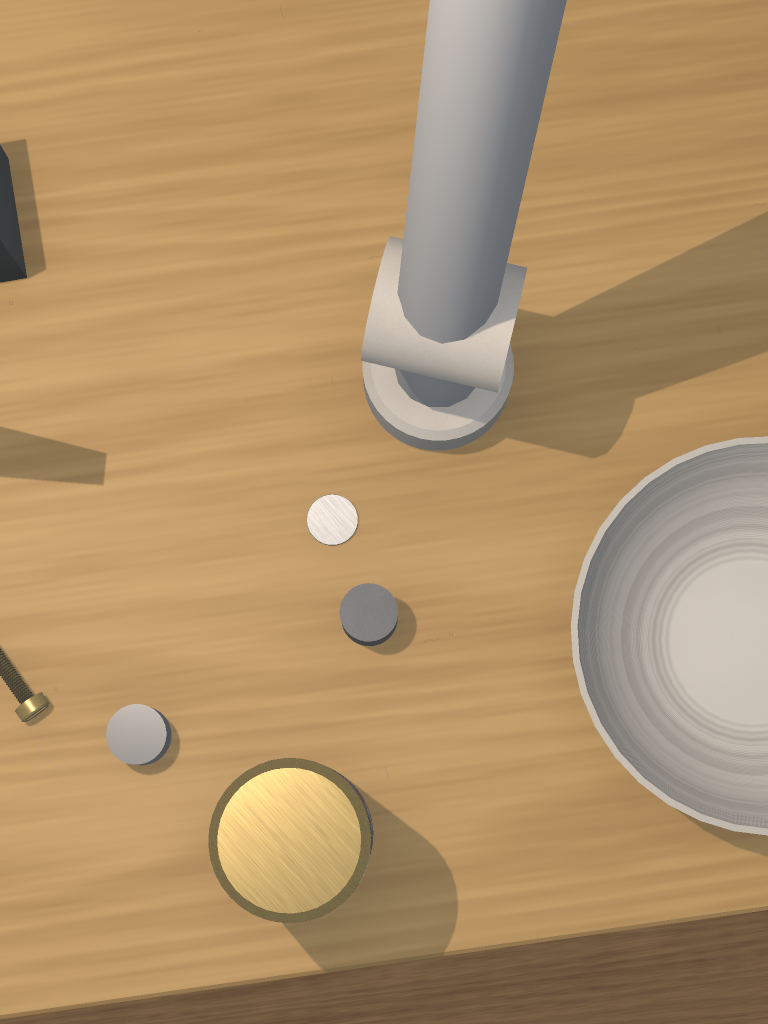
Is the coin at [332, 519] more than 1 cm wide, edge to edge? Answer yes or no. yes
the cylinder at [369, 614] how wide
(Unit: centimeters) 2.6 cm
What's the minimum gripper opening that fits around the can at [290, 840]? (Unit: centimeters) 6.5 cm
